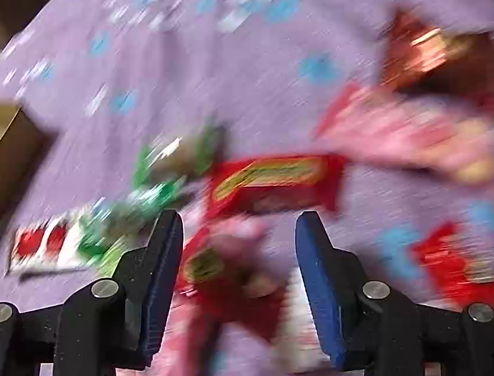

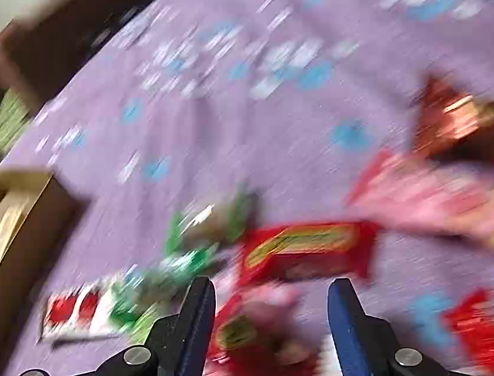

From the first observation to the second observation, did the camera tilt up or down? up
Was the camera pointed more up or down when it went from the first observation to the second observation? up
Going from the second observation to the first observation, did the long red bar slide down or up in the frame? up
